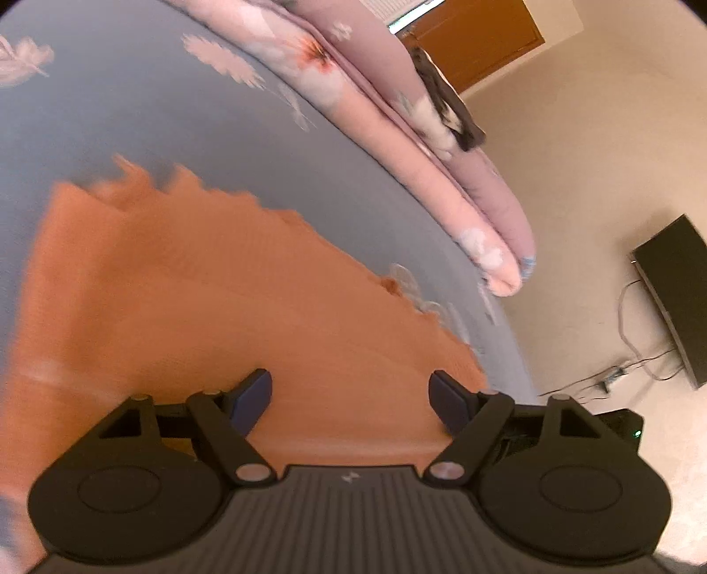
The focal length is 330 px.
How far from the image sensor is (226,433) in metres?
0.07

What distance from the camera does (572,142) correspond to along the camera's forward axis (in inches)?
56.65

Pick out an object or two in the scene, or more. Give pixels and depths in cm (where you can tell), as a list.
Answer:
- dark garment (446, 102): 55.6 cm
- folded pink floral quilt (398, 146): 61.0 cm
- black box (676, 292)
- orange fringed cloth (221, 309): 16.7 cm
- blue bed sheet (133, 111): 19.5 cm

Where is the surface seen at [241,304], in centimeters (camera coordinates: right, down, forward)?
(-6.1, 0.4, 18.1)

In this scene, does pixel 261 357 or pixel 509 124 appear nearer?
pixel 261 357

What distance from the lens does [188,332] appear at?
0.478 ft

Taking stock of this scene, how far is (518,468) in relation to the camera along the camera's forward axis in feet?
0.18

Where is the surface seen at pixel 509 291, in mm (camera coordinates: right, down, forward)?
(516, -19, 981)

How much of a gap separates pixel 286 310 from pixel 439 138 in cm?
57.4

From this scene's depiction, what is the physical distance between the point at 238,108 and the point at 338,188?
0.17 metres

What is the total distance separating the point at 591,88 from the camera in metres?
1.40

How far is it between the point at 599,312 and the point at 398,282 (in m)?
1.27

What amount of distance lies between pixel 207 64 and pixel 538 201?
1703mm

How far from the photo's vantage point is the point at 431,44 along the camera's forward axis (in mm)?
1918

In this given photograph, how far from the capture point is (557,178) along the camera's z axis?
1461 mm

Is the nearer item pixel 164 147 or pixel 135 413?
pixel 135 413

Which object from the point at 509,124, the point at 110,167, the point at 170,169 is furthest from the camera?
the point at 509,124

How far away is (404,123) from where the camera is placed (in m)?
0.59
